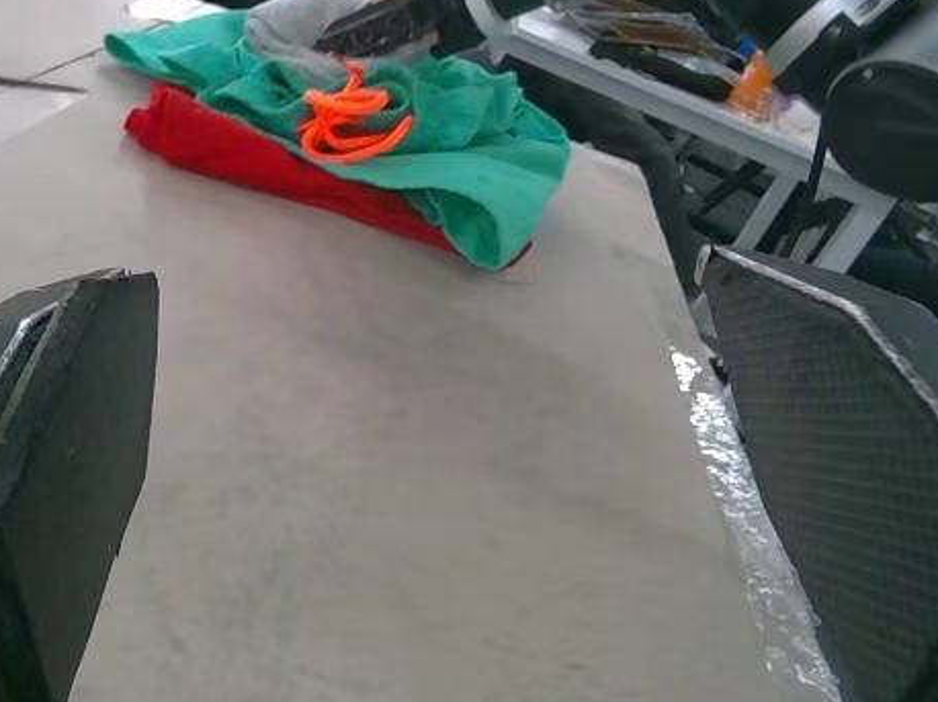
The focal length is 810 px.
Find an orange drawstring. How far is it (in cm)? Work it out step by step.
Position in the image: (330, 136)
Endpoints: (314, 157), (380, 88)
Span in pixels = √((380 − 314)² + (157 − 88)²) = 95 px
Physical span ≈ 5.1 cm
Distance = focal length × physical span ÷ span in pixels = 810 × 5.1 ÷ 95 = 43.5 cm
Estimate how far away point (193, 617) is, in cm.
19.6
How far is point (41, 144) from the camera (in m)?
0.384
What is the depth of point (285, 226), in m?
0.391
